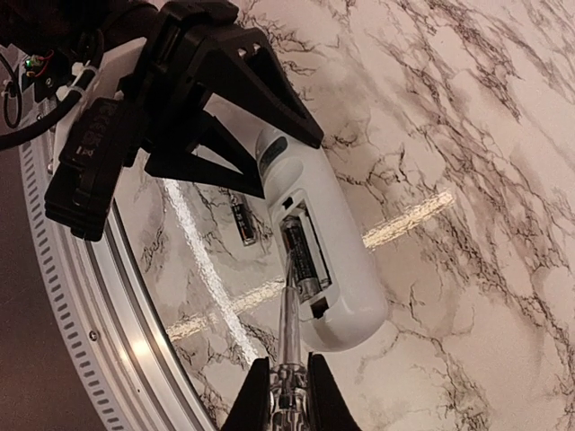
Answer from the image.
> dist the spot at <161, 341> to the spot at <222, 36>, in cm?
Approximately 24.0 cm
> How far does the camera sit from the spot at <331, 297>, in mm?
Approximately 121 mm
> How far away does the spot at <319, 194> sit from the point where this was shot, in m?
Approximately 0.144 m
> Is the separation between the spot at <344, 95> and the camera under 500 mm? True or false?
True
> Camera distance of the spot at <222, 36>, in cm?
Approximately 12.6 cm
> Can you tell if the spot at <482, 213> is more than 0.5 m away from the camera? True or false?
False
